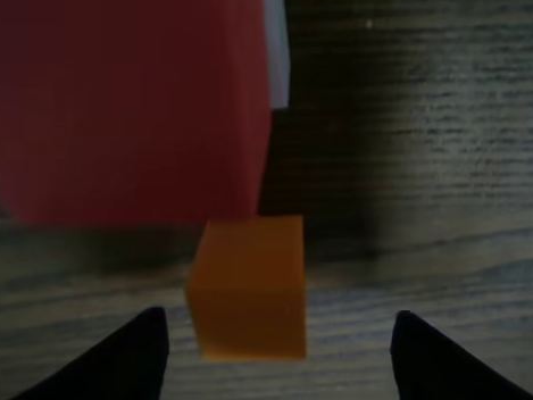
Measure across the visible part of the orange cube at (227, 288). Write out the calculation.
Real span ≈ 2.5 cm
Edges: (186, 288), (304, 288)
Span in pixels = 304 - 186 = 118 px
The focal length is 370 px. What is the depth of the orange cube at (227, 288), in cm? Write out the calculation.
Distance = focal length × real span / span in pixels = 370 × 2.5 / 118 = 7.8 cm
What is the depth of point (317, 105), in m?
0.082
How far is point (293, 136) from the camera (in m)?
0.086
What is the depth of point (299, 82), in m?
0.079
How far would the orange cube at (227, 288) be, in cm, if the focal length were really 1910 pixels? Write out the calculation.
Distance = focal length × real span / span in pixels = 1910 × 2.5 / 118 = 40.5 cm
